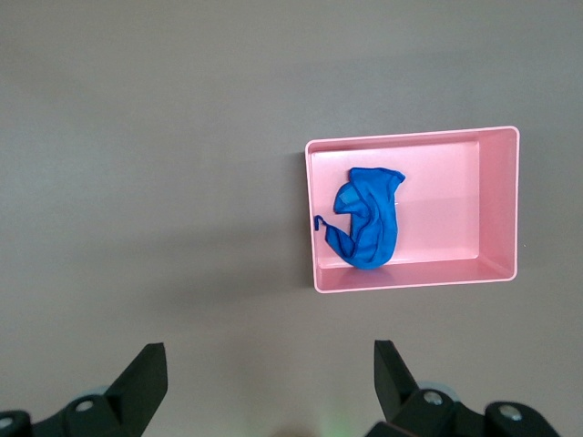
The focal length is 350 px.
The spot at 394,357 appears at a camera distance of 5.2 in.
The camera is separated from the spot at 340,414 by 27.8 in.
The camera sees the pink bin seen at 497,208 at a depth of 22.9 in.
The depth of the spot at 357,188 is 23.9 in.
